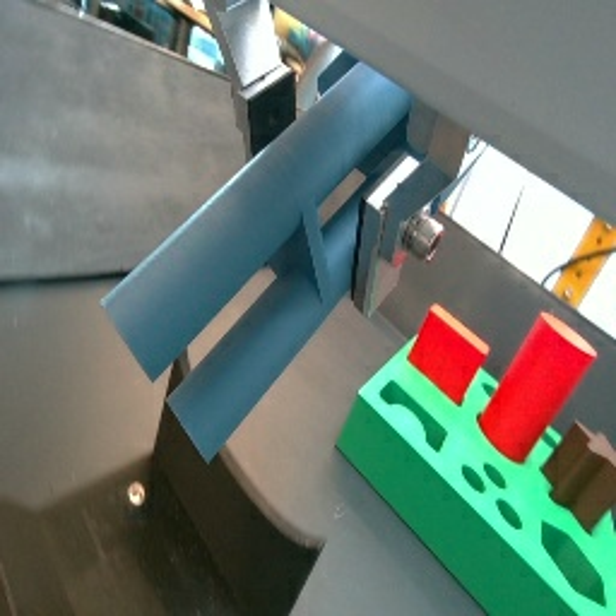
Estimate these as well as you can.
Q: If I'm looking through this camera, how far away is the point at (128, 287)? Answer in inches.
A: About 3.5 inches.
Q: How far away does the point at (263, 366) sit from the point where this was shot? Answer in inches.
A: The point at (263, 366) sits about 4.4 inches away.
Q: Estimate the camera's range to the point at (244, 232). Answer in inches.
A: Roughly 3.7 inches from the viewpoint.
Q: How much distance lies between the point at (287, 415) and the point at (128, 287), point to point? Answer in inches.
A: Around 10.8 inches, point to point.
